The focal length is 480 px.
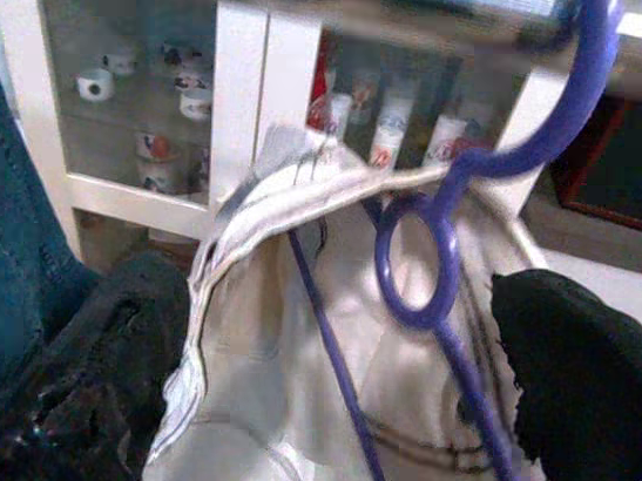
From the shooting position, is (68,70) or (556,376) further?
(68,70)

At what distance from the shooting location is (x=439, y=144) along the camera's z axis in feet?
2.14

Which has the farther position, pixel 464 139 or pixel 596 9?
pixel 464 139

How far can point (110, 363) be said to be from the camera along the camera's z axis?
66 millimetres

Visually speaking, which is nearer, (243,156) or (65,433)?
(65,433)

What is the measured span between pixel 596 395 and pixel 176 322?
72mm

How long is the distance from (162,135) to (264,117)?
0.847ft

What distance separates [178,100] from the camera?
28.16 inches

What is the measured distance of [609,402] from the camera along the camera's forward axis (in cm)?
7.1

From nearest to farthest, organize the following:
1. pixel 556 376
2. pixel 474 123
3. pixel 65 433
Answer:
pixel 65 433 → pixel 556 376 → pixel 474 123

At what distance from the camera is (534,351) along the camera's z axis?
0.09m

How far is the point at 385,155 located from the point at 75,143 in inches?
19.05

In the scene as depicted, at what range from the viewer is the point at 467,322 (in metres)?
0.12

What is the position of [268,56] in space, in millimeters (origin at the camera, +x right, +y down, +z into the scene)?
(-61, -212, 542)

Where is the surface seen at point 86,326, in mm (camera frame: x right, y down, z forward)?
(-36, 13, 70)

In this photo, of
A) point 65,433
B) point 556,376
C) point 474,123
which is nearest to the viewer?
point 65,433

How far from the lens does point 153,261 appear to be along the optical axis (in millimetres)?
93

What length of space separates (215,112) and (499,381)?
21.78 inches

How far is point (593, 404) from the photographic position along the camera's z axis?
74mm

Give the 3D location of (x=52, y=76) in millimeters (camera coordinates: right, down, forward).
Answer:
(-373, -227, 638)

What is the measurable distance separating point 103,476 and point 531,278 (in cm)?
8.0

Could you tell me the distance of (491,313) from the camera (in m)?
0.11

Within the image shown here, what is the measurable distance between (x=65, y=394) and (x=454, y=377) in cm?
8.6
